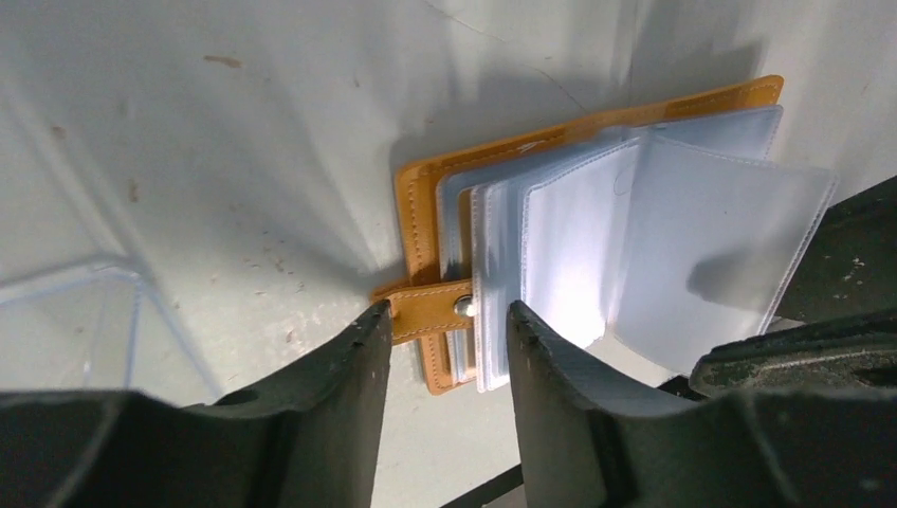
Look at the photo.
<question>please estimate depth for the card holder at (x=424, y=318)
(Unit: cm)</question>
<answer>15.8</answer>
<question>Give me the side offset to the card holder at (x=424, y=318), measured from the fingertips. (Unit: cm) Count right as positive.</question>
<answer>-0.8</answer>
